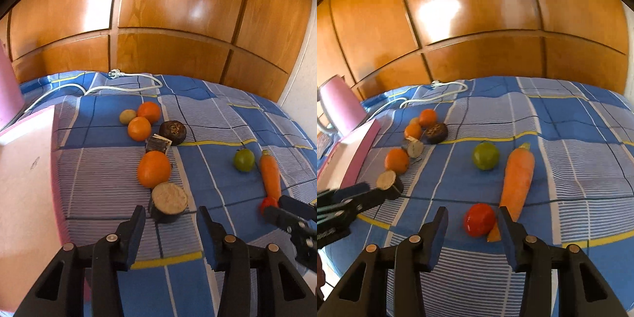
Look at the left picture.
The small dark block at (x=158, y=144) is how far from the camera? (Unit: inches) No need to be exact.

7 in

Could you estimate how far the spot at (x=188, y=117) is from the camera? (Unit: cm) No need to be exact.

27 cm

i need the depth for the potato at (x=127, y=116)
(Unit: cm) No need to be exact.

23 cm

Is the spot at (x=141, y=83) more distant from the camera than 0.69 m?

No

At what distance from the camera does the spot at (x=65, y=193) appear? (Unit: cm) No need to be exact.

14 cm

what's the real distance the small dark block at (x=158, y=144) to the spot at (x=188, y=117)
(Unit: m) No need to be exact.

0.13 m

